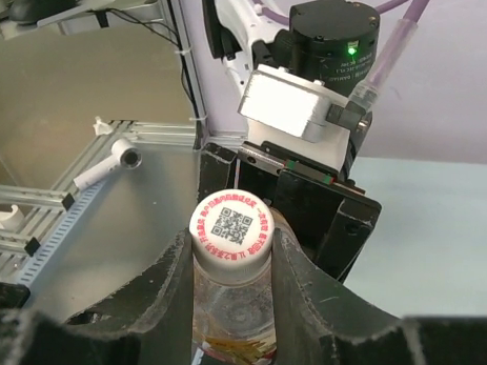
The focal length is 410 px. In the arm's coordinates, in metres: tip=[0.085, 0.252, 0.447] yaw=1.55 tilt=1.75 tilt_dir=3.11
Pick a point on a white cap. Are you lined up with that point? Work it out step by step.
White cap: pixel (230, 223)
Going straight down, the gripper lands at: (246, 292)
Offset right in the image ≈ -0.001 m
Offset up in the image ≈ 0.001 m
Image right, in the arm's axes = (cos(yaw), sin(yaw)) = (cos(1.55), sin(1.55)) = (0.021, 1.000)
Image up, in the arm's axes = (-sin(yaw), cos(yaw)) = (-1.000, 0.021)
Move = offset right * image right + offset up * image up = -0.001 * (0.021, 1.000) + 0.001 * (-1.000, 0.021) = (-0.001, -0.001) m
New position = tip + move = (0.085, 0.252) + (-0.001, -0.001) = (0.084, 0.251) m
Distance to move = sqrt((-0.001)^2 + (-0.001)^2) = 0.001 m
Lined up (within 0.02 m)? 0.001 < 0.02, so yes
